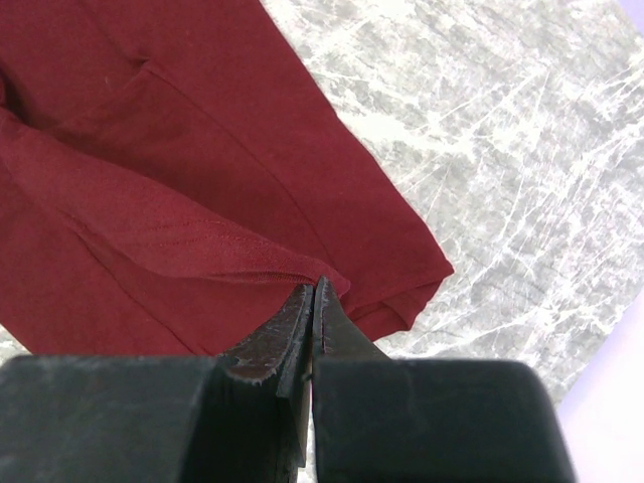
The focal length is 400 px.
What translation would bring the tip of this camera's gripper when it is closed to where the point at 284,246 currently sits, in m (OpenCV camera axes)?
(-0.028, -0.014, 0.140)

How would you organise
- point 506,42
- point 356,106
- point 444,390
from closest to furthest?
point 444,390
point 356,106
point 506,42

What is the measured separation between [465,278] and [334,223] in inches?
5.11

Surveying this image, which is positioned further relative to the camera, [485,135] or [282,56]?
[485,135]

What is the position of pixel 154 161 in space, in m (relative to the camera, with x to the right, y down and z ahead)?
(-0.116, -0.052, 0.261)

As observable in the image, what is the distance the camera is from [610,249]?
14.90 inches

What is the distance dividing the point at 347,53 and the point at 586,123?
0.749 feet

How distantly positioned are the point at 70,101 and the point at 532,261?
379 mm

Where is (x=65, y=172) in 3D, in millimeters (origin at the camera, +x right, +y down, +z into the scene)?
(-150, -38, 222)

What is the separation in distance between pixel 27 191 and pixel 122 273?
0.074m

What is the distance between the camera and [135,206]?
0.687 ft

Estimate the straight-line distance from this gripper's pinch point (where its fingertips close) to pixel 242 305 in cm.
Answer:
15.3

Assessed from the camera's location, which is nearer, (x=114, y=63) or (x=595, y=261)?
(x=114, y=63)

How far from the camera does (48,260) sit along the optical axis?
0.840ft

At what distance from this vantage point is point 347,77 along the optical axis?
29.2cm

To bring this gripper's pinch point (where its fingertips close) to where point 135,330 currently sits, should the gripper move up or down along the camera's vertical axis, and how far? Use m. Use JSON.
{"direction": "down", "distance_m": 0.045}

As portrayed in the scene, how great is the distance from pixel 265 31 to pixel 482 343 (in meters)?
0.308

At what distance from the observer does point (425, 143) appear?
31.5 cm

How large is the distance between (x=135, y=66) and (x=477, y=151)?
0.261 metres

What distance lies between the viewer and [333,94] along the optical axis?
291 mm

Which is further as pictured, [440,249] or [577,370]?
[577,370]

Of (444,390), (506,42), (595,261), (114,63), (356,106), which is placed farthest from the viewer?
(595,261)

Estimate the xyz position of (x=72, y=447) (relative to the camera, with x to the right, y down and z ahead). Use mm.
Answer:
(-20, 16, 30)

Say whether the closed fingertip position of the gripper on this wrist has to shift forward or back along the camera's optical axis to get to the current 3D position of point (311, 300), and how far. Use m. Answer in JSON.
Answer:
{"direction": "back", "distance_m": 0.028}

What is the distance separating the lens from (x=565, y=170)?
1.158ft

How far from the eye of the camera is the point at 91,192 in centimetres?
21.6

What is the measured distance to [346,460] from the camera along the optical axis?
0.029 m
